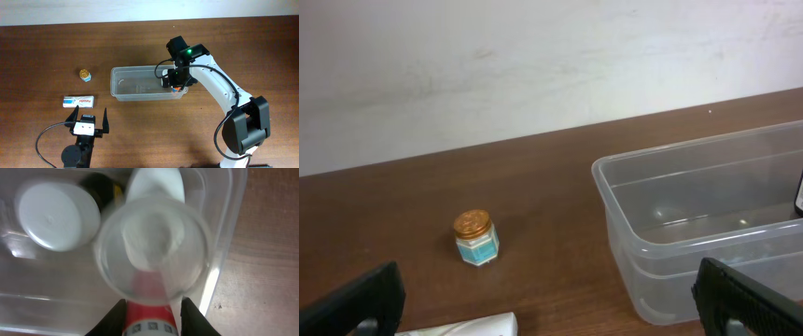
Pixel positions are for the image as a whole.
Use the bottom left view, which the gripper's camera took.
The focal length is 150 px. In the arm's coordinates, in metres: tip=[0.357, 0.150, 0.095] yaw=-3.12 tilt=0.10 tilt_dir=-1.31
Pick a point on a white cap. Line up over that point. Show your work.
White cap: at (57, 216)
Where the gripper would land: (150, 252)
Error right in the picture ≈ -0.039 m
Error up in the picture ≈ 0.057 m
Picture right, in the arm's axes = (cos(yaw), sin(yaw)) = (cos(-3.12), sin(-3.12)) = (-1.000, -0.022)
Picture up, in the arm's axes = (-sin(yaw), cos(yaw)) = (0.022, -1.000)
Move = error right · picture right + error up · picture up = -0.039 · (-1.000, -0.022) + 0.057 · (0.022, -1.000) = (0.040, -0.056) m
New position = tip + move = (0.357, 0.150) + (0.040, -0.056) = (0.397, 0.094) m
Length of the move = √(0.040² + (-0.056)²) = 0.069 m
Already lined up (within 0.02 m)? 0.069 ≥ 0.02, so no
